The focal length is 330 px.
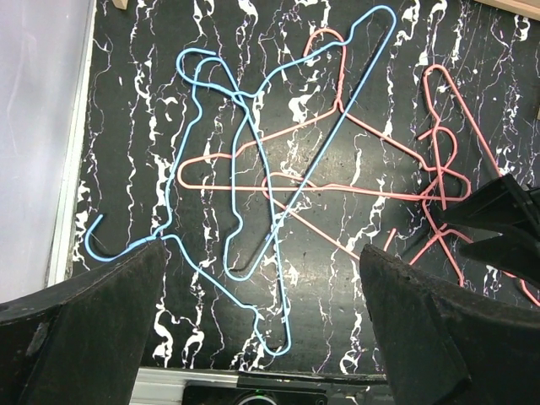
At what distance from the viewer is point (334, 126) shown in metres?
0.44

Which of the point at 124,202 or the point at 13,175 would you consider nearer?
the point at 13,175

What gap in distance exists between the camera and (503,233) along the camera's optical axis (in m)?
0.34

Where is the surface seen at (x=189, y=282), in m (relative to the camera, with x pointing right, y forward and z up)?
(-0.095, 0.425, -0.100)

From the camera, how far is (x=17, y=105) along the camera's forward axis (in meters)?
0.31

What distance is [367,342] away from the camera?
46.6 centimetres

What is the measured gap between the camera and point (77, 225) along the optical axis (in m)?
0.40

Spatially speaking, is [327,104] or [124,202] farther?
[327,104]

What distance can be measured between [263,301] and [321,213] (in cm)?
14.0

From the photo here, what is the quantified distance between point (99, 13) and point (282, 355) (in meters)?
0.49

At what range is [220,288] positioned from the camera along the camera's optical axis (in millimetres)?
431

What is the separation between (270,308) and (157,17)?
0.39 meters

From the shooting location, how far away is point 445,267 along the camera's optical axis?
47.3 cm

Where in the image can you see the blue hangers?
(239,169)

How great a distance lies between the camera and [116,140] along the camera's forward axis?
15.74 inches

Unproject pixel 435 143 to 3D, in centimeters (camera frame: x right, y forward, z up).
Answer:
(23.5, 44.9, 8.4)

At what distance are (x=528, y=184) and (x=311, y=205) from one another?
0.33 meters

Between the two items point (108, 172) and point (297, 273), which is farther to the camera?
point (297, 273)
